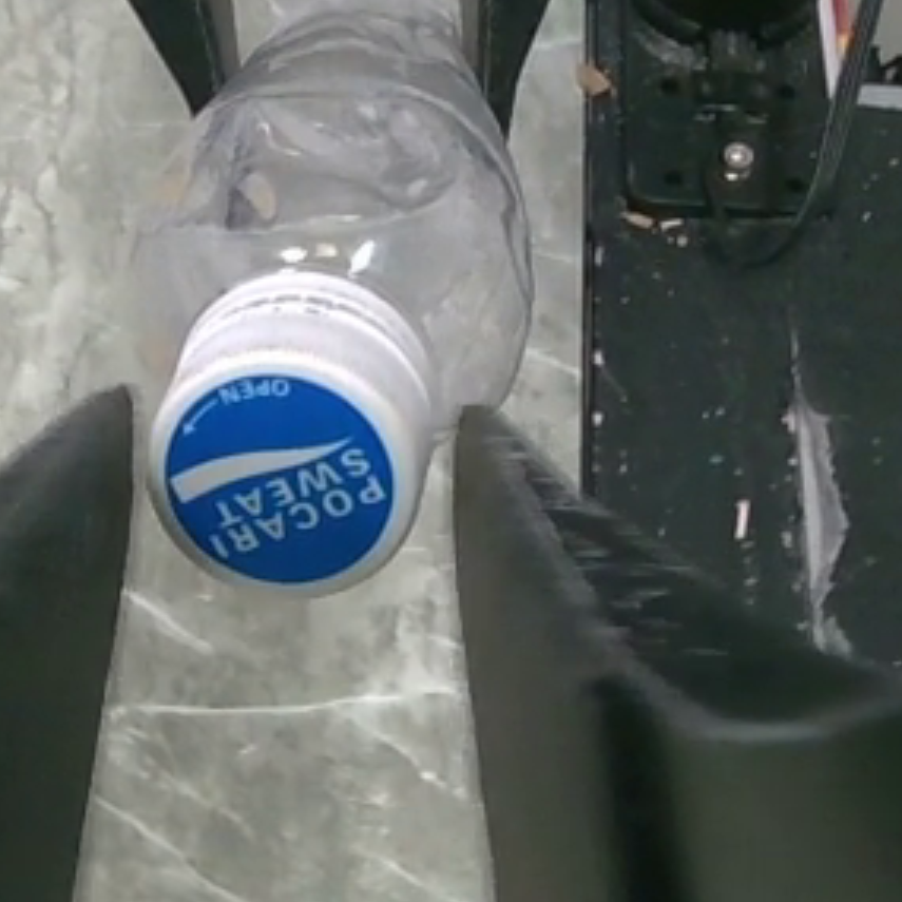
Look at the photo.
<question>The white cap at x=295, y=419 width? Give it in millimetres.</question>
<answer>The white cap at x=295, y=419 has a width of 28 millimetres.</answer>
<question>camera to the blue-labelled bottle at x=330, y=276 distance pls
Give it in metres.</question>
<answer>From the viewpoint of this photo, the blue-labelled bottle at x=330, y=276 is 0.143 metres away.</answer>
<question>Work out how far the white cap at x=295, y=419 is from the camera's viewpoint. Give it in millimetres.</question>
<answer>The distance from the camera to the white cap at x=295, y=419 is 127 millimetres.</answer>
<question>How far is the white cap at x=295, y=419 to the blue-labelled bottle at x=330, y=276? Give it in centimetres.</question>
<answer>The direct distance between the white cap at x=295, y=419 and the blue-labelled bottle at x=330, y=276 works out to 2.2 centimetres.</answer>
